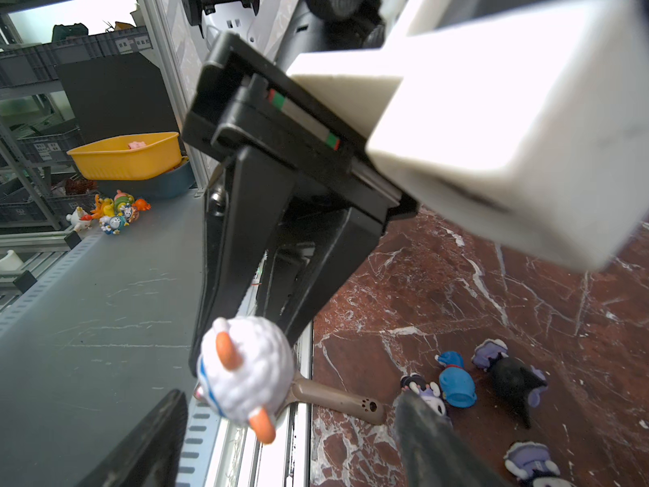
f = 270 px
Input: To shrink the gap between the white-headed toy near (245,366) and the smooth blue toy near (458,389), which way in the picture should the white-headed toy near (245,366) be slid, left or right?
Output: right
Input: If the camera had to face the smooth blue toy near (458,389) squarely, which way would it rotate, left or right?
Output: right
